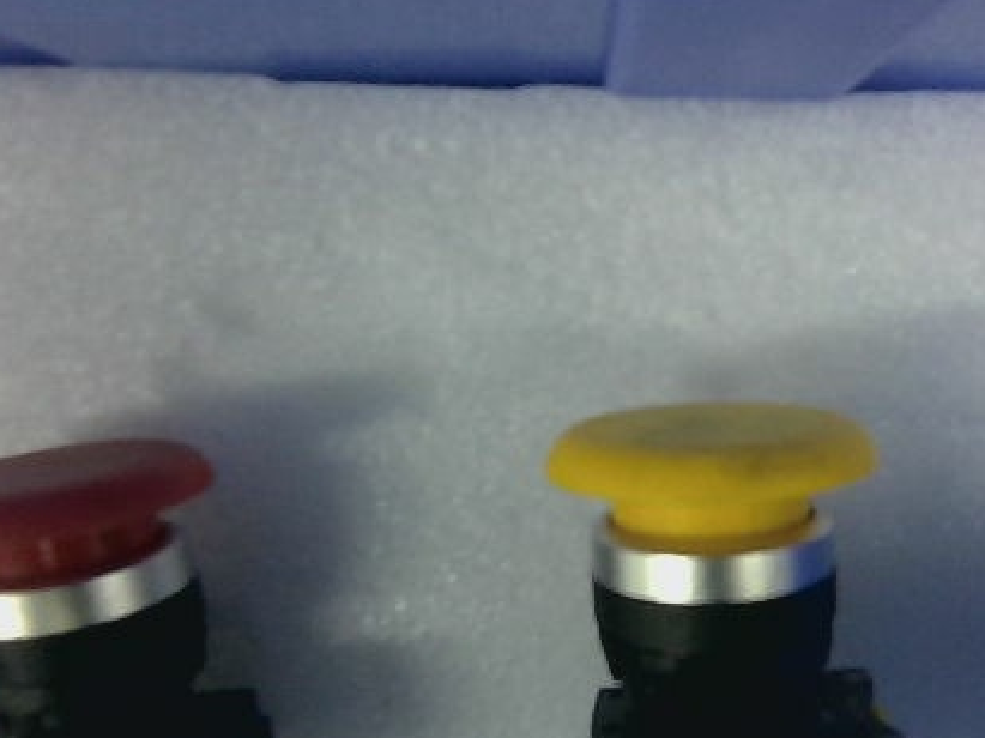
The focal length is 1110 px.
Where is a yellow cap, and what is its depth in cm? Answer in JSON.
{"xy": [698, 478], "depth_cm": 12.7}
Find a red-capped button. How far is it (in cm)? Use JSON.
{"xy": [46, 518], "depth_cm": 13.2}
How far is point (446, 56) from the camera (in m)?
0.14
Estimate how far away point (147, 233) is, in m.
0.15
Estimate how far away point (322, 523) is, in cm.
16.4
